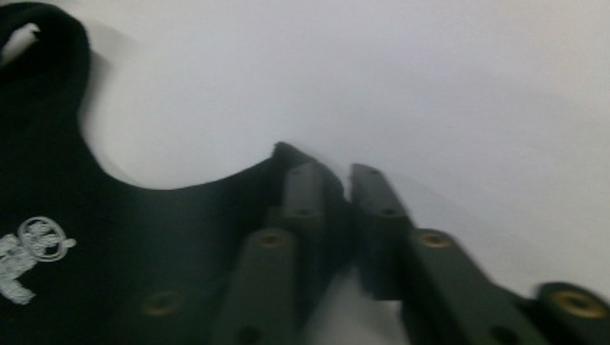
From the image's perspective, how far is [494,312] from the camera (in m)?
0.049

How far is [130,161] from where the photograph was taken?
127mm

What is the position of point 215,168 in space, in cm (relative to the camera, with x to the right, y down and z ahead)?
(-3.5, -0.1, 12.3)

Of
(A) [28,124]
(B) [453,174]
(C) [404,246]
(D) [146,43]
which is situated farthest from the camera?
(D) [146,43]

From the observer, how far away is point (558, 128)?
0.122 metres

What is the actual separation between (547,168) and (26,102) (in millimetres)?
223

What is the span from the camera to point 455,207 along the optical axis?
110mm

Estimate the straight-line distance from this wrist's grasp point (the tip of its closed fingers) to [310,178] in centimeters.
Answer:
2.7

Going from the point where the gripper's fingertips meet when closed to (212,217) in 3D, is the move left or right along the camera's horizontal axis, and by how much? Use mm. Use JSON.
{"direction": "left", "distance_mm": 37}

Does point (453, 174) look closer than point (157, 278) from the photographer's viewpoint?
No

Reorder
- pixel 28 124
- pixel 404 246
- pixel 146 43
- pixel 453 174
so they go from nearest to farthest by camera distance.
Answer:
pixel 404 246, pixel 453 174, pixel 28 124, pixel 146 43

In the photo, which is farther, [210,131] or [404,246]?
[210,131]

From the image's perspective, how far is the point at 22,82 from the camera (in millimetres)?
150

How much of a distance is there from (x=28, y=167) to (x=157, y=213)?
7.8cm

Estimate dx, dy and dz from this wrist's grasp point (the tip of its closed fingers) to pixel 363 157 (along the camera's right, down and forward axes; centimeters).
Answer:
(1.4, -1.2, 0.9)

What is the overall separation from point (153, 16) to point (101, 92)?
5.4 cm

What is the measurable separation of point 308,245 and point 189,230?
42mm

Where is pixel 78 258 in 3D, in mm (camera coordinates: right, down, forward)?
(-80, 31, 110)

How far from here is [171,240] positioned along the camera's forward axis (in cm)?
9.2

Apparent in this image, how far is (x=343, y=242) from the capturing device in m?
0.085

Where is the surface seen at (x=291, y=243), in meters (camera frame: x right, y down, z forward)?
(-0.003, 0.015, 0.066)

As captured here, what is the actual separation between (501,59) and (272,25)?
0.110 metres

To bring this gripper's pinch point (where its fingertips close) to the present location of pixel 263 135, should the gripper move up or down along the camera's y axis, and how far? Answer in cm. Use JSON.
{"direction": "up", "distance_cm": 2.1}

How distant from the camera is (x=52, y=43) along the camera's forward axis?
0.156m

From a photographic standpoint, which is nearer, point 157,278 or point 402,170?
point 157,278

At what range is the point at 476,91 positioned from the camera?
0.434ft

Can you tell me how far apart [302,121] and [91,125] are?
94 mm
